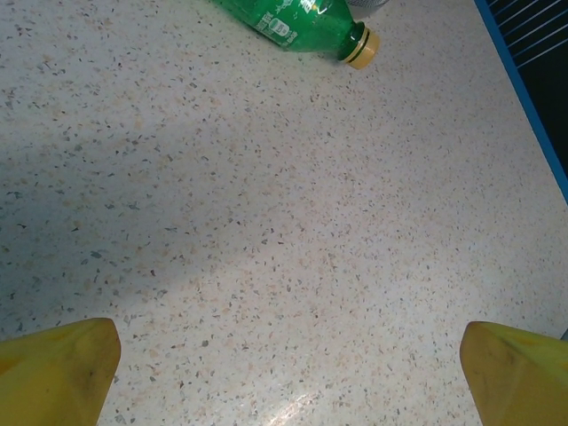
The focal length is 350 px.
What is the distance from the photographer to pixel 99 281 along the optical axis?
171mm

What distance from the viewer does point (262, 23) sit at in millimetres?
243

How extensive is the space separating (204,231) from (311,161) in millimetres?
103

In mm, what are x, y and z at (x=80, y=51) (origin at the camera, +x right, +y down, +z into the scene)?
(-116, -92, 195)

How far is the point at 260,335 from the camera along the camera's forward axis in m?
0.207

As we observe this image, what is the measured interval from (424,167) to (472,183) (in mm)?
79

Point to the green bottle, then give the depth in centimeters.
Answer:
[297,19], 23.5 centimeters

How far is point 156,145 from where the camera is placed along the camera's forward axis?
0.669ft

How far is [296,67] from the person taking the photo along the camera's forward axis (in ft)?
0.920

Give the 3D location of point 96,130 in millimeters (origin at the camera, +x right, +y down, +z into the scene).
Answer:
(-103, -45, 189)

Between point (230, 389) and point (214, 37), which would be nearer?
point (230, 389)

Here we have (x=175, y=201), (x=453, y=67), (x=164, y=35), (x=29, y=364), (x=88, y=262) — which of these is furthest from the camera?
(x=453, y=67)

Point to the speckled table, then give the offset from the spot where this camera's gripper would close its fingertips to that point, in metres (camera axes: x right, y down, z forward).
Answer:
[267, 222], offset (-0.012, -0.028, 0.136)

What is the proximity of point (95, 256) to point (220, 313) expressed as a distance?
7.3 cm

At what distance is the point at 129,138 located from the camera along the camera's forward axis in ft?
0.646

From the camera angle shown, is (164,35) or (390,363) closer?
(164,35)

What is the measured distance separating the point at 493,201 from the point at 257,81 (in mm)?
300

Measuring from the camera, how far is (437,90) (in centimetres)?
38.6

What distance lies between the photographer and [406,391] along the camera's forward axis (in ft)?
0.826
